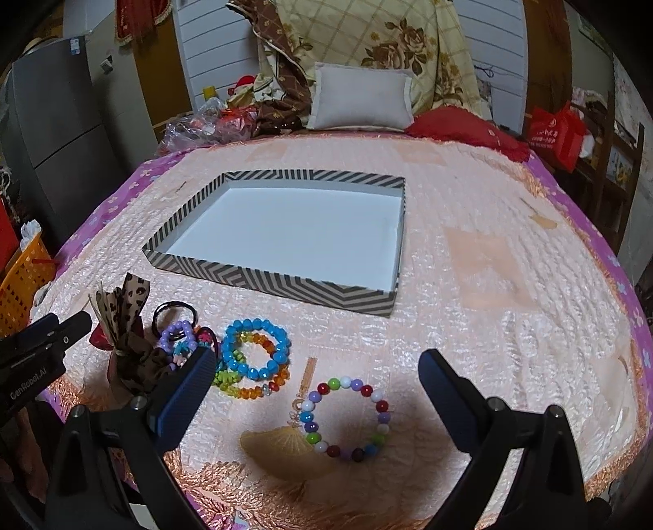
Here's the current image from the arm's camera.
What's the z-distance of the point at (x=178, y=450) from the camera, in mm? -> 150 mm
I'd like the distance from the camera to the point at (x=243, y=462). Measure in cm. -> 14.6 cm
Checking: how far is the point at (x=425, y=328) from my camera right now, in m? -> 0.211 m
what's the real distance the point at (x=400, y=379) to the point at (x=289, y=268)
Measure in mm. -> 167 mm
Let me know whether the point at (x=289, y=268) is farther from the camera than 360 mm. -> No
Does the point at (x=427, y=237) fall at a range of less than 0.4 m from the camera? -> Yes
